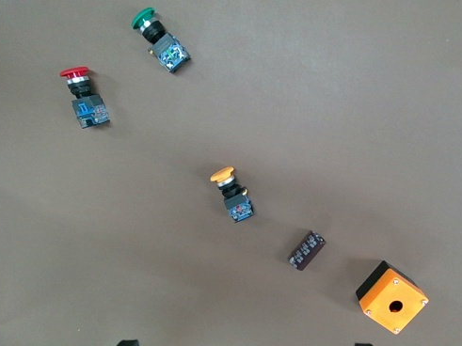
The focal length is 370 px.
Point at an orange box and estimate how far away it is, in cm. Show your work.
Position in the image: (390, 297)
Edges: (367, 279), (412, 318)
Span in the image = sqrt((412 - 367)**2 + (318 - 279)**2) = 60 px
True span ~ 9.1 cm
Distance from the camera = focal length * true span / span in the image = 370 * 9.1 / 60 = 56.1 cm
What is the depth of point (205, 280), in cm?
62.2
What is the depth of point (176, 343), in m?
0.66
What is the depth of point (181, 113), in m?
0.54
